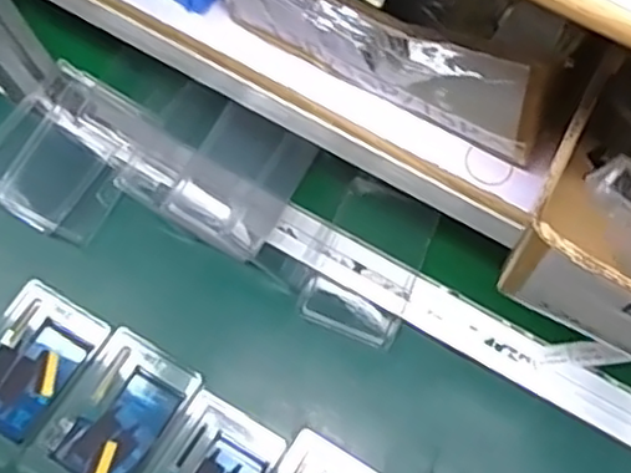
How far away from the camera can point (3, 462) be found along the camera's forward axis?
66.7cm

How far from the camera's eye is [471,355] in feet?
2.233

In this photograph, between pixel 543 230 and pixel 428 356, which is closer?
pixel 543 230

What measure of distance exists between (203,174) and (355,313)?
0.578 ft

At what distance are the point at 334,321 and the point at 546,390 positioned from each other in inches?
7.49

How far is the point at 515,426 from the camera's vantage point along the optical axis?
653 mm

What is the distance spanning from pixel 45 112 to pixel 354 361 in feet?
1.148

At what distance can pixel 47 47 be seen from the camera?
2.335ft

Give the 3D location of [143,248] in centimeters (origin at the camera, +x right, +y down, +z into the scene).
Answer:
(-14.8, 0.9, 72.1)

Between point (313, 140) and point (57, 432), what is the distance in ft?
1.023

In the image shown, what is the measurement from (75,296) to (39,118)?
0.158 meters

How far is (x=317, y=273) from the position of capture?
0.693 m

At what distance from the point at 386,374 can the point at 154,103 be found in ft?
1.039

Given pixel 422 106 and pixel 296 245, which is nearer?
pixel 422 106

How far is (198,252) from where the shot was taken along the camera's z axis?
716 millimetres

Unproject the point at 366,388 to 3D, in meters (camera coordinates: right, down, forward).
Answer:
(0.044, 0.127, 0.672)

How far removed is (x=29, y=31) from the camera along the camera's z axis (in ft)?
2.271

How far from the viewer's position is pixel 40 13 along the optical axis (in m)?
0.680

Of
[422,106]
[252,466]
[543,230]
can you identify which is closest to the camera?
[543,230]

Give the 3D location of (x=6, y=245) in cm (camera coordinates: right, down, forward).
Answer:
(-25.9, 0.6, 71.7)

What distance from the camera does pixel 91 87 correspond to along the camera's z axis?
728mm

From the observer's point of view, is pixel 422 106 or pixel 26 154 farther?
pixel 26 154

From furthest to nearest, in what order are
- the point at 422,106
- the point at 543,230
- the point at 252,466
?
the point at 252,466, the point at 422,106, the point at 543,230
